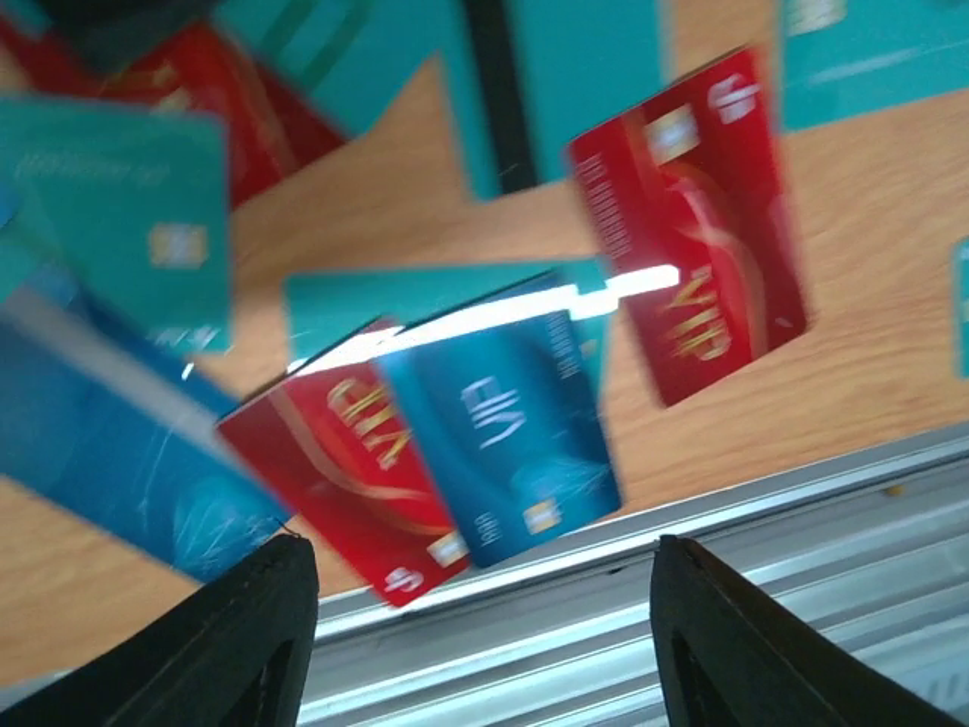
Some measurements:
- To grasp the blue credit card seen at (495, 400), what opening width is needed, in mm?
- My estimate is 52 mm.
- how far away is the thin credit card seen at (327, 439) from the camera in this shot
Answer in mm.
- 159 mm or so.
- For this image, determine the depth of the blue credit card seen at (495, 400). Answer in mm.
- 165 mm.
